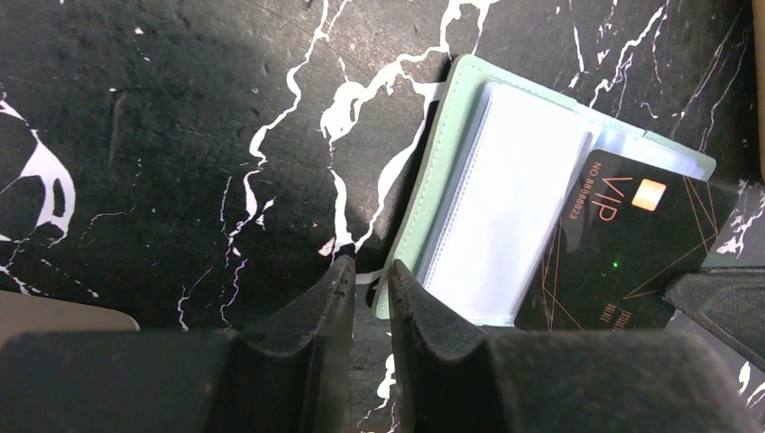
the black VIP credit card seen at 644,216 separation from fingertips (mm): 113
